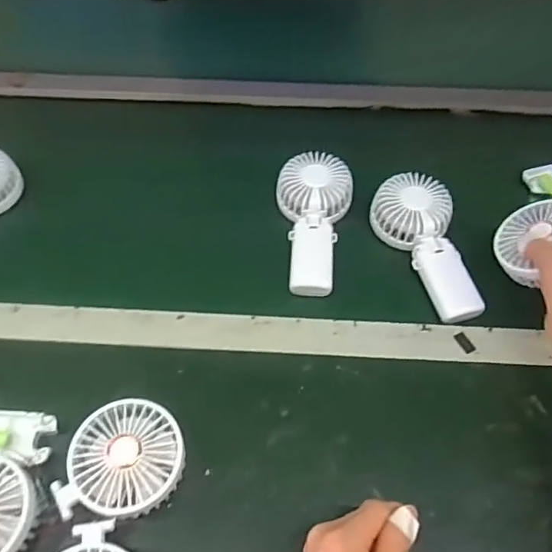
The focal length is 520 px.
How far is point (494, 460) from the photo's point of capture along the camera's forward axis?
17.37 inches

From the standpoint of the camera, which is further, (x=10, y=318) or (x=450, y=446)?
(x=10, y=318)

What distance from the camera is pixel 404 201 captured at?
58.5cm

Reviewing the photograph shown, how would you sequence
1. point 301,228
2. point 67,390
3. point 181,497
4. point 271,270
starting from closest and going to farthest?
point 181,497 < point 67,390 < point 301,228 < point 271,270

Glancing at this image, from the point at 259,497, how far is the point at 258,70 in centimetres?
81.2

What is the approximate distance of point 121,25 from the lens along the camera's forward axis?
1003 mm

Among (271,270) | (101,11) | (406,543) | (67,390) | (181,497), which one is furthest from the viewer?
(101,11)

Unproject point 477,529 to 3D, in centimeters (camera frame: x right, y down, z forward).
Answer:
(16.0, 20.1, 41.0)

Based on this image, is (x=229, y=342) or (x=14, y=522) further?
(x=229, y=342)

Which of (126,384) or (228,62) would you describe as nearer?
(126,384)

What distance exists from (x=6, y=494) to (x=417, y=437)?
1.095 feet

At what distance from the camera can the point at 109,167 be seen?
76.6cm

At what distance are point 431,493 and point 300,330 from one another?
0.605ft

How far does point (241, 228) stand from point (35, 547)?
49.5cm

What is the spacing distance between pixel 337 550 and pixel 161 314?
0.276 m

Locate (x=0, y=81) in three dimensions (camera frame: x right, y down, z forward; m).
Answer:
(-0.406, -0.285, 0.761)

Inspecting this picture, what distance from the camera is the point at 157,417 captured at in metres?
0.410

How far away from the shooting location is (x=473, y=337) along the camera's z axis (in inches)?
20.13

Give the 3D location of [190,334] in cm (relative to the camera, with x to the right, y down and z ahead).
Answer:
(-8.4, 5.7, 50.4)

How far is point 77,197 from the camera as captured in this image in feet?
2.459

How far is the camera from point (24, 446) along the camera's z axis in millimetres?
423

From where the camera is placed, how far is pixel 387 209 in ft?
1.936

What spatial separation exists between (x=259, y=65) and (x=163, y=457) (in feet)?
2.655
